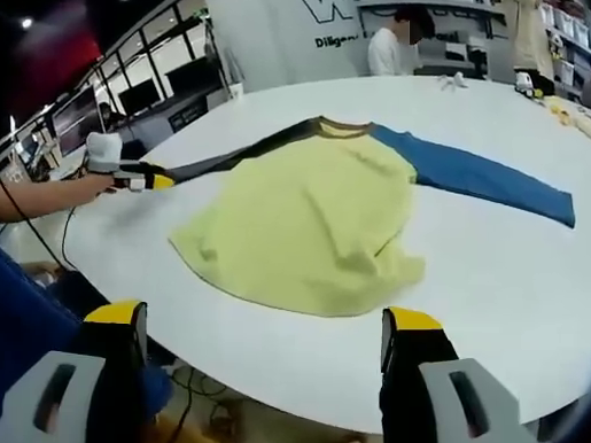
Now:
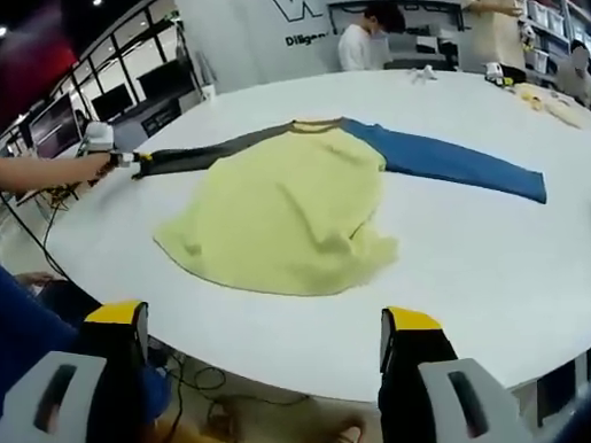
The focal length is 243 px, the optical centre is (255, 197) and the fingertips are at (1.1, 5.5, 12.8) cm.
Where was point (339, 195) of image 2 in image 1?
[365, 207]
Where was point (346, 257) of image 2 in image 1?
[371, 276]
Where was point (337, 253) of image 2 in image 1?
[361, 272]
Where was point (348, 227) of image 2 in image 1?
[373, 245]
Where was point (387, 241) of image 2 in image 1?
[414, 261]
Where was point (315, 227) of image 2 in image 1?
[338, 241]
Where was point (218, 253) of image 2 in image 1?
[235, 260]
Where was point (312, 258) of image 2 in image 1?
[334, 275]
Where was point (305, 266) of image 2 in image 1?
[327, 283]
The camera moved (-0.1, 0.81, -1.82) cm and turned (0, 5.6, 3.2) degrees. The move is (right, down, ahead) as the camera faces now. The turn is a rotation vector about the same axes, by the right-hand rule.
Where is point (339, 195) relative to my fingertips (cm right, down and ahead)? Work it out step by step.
In image 1: (365, 207)
Lens distortion: small
With the camera's turn undone = (365, 207) rotated by (0, -5.6, -3.2) degrees = (338, 201)
Disparity in y = 201 − 195 = 6 px, too small to triangulate
Estimated depth ≈ 31.8 cm
Right of the camera ≈ 11.3 cm
Down from the camera ≈ -0.3 cm
Offset = (right, down, depth) − fingertips = (11.3, -0.3, 31.8) − (1.1, 5.5, 12.8) = (10.2, -5.8, 19.0) cm
Between the fingers? no
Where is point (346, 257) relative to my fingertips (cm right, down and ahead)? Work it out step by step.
In image 1: (371, 276)
Lens distortion: too large to triangulate
Estimated depth ≈ 22.4 cm
Right of the camera ≈ 9.0 cm
Down from the camera ≈ 5.9 cm
Offset = (right, down, depth) − fingertips = (9.0, 5.9, 22.4) − (1.1, 5.5, 12.8) = (7.9, 0.4, 9.6) cm
Between the fingers? no
